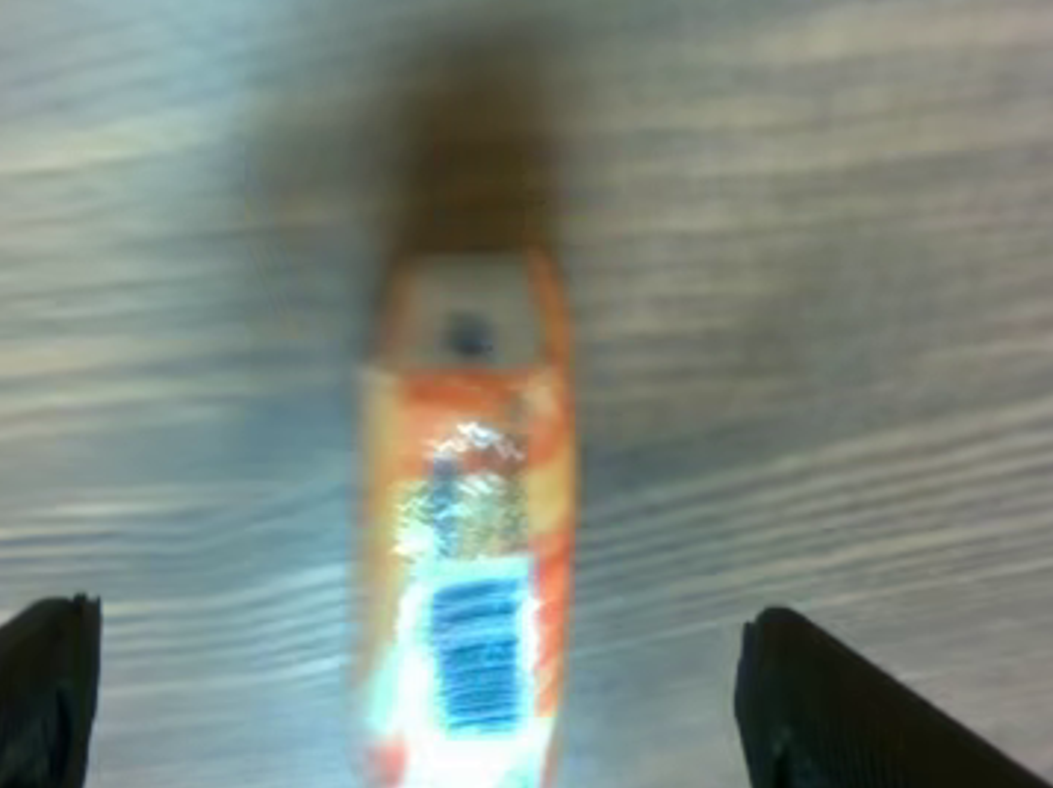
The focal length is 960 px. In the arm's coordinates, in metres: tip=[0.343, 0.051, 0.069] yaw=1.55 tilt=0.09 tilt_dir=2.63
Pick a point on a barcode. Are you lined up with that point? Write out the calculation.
Barcode: at (476, 609)
Going straight down, the gripper lands at: (416, 512)
Offset right in the image ≈ 0.008 m
Offset up in the image ≈ -0.015 m
Image right, in the arm's axes = (cos(yaw), sin(yaw)) = (cos(1.55), sin(1.55)) = (0.021, 1.000)
Image up, in the arm's axes = (-sin(yaw), cos(yaw)) = (-1.000, 0.021)
Move = offset right · image right + offset up · image up = 0.008 · (0.021, 1.000) + (-0.015) · (-1.000, 0.021) = (0.015, 0.008) m
Goal = tip + move = (0.343, 0.051) + (0.015, 0.008) = (0.358, 0.059) m
Length of the move = √(0.015² + 0.008²) = 0.017 m
Lined up (within 0.02 m)? 0.017 < 0.02, so yes
